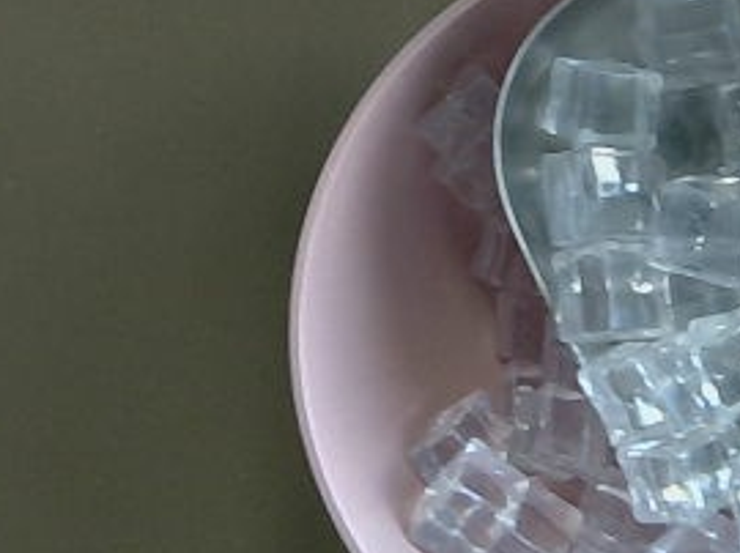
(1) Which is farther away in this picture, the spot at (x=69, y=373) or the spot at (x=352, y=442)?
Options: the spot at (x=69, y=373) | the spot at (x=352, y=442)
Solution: the spot at (x=69, y=373)
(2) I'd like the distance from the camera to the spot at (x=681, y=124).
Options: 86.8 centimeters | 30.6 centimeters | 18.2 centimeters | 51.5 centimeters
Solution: 30.6 centimeters
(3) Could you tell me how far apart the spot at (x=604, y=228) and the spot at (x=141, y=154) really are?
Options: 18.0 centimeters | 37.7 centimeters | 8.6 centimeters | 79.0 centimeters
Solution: 18.0 centimeters
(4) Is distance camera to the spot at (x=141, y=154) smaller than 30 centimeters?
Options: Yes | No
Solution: No
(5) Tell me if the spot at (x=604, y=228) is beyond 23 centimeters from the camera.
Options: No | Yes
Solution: Yes
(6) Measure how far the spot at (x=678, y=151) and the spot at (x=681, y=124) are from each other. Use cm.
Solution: 0.7 centimeters
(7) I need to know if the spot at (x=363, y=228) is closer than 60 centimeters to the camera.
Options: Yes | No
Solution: Yes
